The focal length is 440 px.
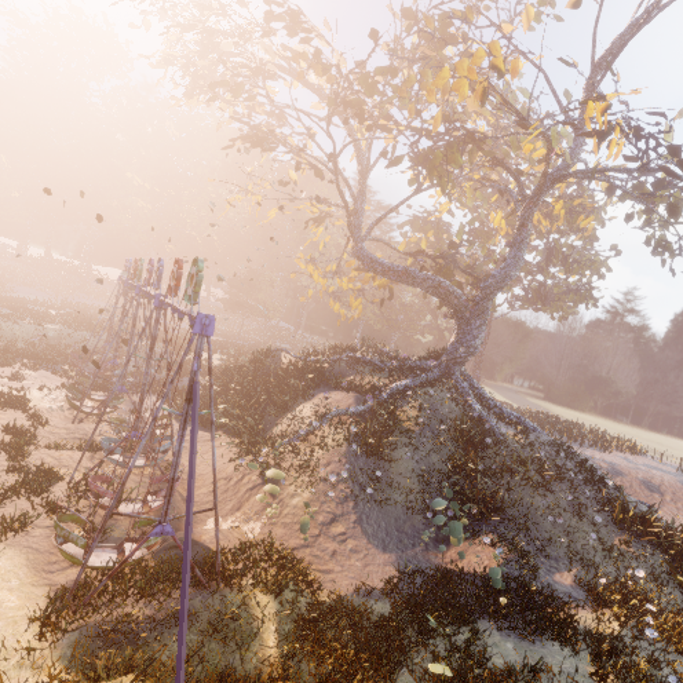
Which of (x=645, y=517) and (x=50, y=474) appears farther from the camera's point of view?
(x=645, y=517)

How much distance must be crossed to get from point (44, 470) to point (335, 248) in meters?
58.3

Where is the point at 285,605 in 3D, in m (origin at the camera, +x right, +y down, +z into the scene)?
(-1.26, 6.17, 10.18)

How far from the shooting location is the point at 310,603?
10839mm

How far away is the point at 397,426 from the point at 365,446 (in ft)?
5.73

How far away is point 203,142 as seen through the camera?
251 ft

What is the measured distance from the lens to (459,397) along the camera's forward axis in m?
21.0

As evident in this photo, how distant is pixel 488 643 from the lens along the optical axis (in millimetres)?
10199

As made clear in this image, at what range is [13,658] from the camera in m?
7.48

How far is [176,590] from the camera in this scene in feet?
32.2

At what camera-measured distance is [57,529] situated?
983 cm

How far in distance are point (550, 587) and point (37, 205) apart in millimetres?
80104

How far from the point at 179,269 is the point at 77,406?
38.3ft

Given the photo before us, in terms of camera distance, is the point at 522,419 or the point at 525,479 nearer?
the point at 525,479

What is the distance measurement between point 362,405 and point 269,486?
7.69 meters

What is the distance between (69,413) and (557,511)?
21.3 meters

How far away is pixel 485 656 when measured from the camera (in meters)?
9.78

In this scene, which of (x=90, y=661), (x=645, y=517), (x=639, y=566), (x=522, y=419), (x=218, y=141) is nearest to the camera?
(x=90, y=661)

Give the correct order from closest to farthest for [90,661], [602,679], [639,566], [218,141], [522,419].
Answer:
1. [90,661]
2. [602,679]
3. [639,566]
4. [522,419]
5. [218,141]

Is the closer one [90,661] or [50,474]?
[90,661]

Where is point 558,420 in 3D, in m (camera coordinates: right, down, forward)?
(21.82, 8.01, 42.43)

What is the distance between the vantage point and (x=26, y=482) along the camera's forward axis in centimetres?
1317

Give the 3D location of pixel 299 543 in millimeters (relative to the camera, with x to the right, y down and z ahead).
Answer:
(-1265, 6360, 13735)
